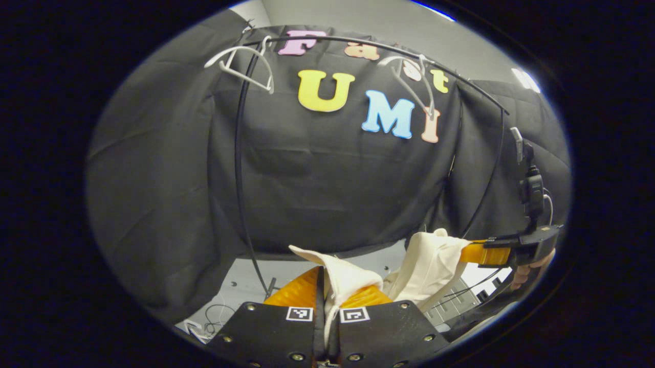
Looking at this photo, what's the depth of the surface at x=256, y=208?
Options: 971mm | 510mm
971mm
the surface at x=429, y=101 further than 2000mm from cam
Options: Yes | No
No
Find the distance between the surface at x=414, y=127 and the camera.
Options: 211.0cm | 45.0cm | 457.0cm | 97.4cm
97.4cm
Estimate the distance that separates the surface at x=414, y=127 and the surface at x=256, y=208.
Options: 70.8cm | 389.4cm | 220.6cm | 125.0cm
125.0cm
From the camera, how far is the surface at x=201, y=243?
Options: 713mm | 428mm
713mm
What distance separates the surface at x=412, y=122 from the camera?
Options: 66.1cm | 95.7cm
95.7cm
